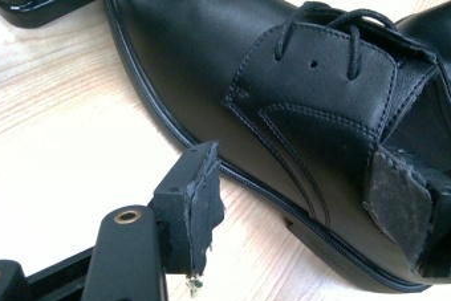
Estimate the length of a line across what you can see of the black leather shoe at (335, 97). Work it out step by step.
True span ≈ 10.5 cm
Endpoints: (259, 191), (393, 27)
Apparent span = √((393 - 259)² + (191 - 27)²) = 212 px
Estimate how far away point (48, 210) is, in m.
0.149
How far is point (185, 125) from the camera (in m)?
0.170
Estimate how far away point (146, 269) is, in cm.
5.4
